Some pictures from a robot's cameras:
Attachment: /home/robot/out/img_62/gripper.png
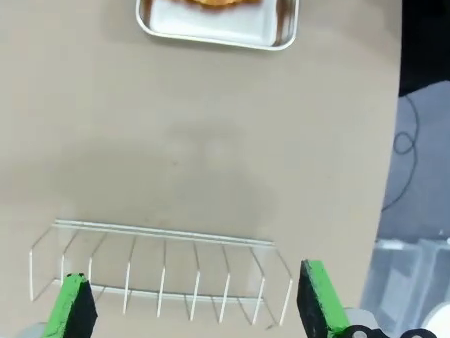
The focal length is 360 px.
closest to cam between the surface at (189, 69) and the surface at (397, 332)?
The surface at (189, 69).
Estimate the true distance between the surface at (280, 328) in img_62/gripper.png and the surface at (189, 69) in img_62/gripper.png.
About 38.7 centimeters.
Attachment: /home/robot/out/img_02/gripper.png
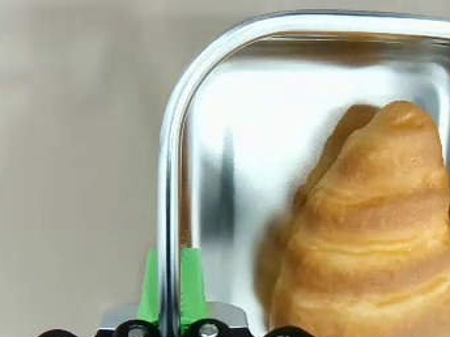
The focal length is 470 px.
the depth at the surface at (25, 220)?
About 25.9 centimeters.
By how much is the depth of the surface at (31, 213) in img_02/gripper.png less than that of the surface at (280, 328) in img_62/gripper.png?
24.2 centimeters.
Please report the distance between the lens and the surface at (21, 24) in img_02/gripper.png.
About 23.4 centimeters.
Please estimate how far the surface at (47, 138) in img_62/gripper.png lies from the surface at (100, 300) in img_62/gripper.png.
About 23.2 centimeters.
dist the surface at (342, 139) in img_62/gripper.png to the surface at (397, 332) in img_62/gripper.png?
About 139.7 centimeters.
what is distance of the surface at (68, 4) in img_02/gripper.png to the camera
About 23.5 centimeters.
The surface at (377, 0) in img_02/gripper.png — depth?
About 25.4 centimeters.
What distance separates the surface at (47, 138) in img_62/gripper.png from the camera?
About 42.8 centimeters.
